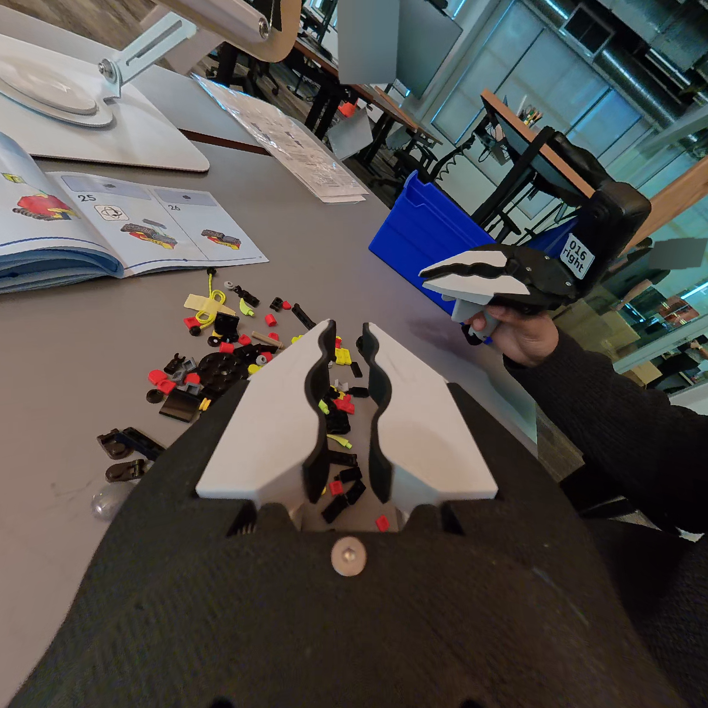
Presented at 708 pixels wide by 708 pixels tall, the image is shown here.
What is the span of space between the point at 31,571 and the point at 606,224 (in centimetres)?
41.1

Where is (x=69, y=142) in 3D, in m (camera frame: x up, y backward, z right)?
(0.170, -0.239, -0.229)

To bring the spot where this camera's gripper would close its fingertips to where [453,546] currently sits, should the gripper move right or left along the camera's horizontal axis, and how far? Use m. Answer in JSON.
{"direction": "right", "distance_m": 0.017}

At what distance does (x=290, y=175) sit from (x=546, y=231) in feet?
5.81

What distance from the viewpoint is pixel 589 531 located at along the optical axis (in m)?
0.28

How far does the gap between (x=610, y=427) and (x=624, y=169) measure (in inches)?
267.87

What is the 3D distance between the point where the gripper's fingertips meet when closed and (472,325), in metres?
0.25

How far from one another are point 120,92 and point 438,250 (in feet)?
1.33

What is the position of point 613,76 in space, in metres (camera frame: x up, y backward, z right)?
(4.008, -4.285, 3.747)

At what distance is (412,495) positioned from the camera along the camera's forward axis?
68 millimetres

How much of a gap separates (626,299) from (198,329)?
17.952 ft

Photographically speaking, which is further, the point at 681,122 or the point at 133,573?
the point at 681,122

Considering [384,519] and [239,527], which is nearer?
[239,527]

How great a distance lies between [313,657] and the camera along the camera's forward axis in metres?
0.04

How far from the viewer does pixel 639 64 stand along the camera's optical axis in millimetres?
4008

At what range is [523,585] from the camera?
0.154 feet

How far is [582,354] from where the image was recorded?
367 mm

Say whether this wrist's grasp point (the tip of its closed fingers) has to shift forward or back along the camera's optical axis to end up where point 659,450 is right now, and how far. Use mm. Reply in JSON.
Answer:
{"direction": "forward", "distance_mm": 162}

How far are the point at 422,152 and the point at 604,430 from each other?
3.57m

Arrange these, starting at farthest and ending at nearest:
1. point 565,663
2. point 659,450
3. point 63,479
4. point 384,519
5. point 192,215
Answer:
point 659,450 > point 192,215 > point 384,519 > point 63,479 > point 565,663

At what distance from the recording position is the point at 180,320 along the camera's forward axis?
0.675 feet

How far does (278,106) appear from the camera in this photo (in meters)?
3.18

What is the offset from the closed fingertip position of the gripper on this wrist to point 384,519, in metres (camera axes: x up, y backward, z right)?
(-0.126, -0.047, 0.021)

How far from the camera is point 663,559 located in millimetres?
239

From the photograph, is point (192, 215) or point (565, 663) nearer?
point (565, 663)

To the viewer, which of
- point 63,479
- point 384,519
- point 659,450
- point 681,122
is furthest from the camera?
point 681,122

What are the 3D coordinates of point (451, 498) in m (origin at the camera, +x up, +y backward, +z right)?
(-0.031, -0.063, 0.021)
